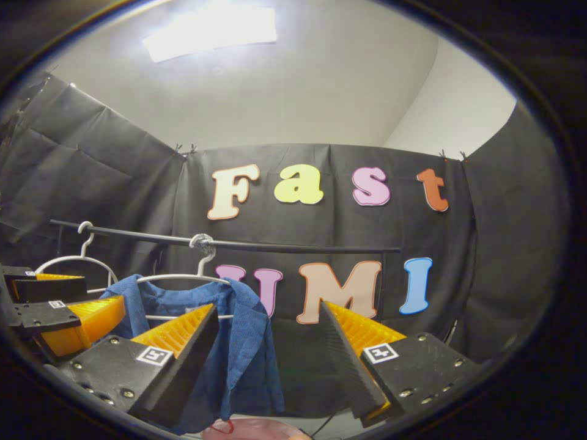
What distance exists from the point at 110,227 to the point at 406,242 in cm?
130.3

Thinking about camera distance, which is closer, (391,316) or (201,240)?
(201,240)

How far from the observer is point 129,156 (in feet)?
2.12

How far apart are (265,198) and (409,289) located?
0.82 metres

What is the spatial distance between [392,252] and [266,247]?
1.137 feet

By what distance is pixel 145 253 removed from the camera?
2.392ft

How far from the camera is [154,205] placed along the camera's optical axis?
0.82m

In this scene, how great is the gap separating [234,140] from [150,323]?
1264 mm

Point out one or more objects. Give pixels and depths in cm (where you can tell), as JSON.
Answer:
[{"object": "blue shirt", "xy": [242, 342], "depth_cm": 30.0}, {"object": "bare hanger", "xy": [71, 262]}]

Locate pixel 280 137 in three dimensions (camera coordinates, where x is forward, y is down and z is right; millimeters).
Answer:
(1213, -634, -74)

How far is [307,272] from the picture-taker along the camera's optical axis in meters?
0.74

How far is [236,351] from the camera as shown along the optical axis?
0.946 feet

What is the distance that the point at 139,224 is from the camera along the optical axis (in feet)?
2.35

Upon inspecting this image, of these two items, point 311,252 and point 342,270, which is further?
point 342,270

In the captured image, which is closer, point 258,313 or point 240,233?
point 258,313

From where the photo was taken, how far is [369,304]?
69.0cm

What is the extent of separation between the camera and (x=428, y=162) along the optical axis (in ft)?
2.99

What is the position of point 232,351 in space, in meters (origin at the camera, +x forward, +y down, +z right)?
(0.288, 0.295, -0.111)
